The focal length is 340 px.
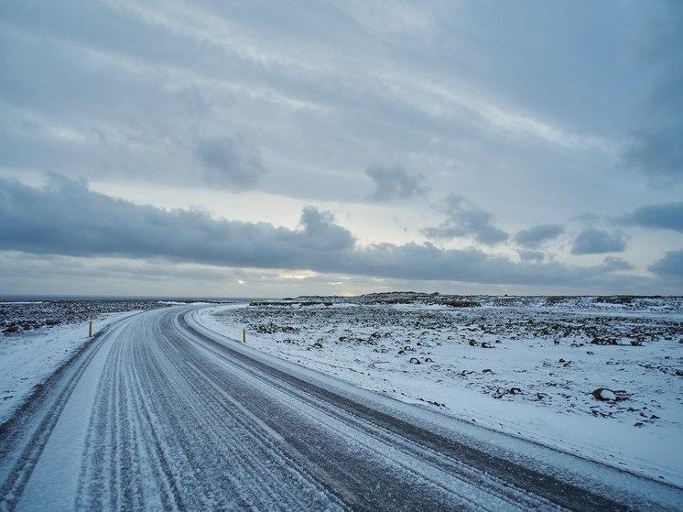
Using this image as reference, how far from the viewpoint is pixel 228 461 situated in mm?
5203

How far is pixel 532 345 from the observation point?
58.7ft

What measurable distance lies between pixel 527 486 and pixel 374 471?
6.66 ft

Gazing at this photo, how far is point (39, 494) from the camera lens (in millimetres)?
4305

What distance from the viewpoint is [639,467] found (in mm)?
5336

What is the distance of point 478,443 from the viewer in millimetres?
6043

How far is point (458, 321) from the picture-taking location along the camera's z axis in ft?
112

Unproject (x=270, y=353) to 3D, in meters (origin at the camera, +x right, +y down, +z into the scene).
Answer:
(-3.43, 4.69, 16.64)

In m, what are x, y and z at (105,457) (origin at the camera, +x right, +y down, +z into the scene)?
(-3.61, 3.09, 5.27)

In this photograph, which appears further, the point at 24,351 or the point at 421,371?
the point at 24,351

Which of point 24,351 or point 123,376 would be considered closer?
point 123,376

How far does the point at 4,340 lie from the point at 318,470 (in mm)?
25530

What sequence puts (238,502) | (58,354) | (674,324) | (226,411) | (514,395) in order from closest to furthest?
(238,502) < (226,411) < (514,395) < (58,354) < (674,324)

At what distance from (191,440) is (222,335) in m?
18.8

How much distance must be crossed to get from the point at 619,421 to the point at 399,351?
32.7 ft

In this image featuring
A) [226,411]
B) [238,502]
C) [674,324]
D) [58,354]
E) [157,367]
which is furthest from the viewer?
[674,324]

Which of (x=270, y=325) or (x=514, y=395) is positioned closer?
(x=514, y=395)

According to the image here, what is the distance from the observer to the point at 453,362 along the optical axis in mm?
14688

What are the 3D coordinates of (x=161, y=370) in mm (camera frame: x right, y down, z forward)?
(-6121, 3894, 11703)

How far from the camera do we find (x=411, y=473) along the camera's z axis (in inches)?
192

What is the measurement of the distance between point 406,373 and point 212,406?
7401 mm

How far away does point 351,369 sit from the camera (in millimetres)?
13031

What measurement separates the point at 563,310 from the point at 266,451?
171 feet
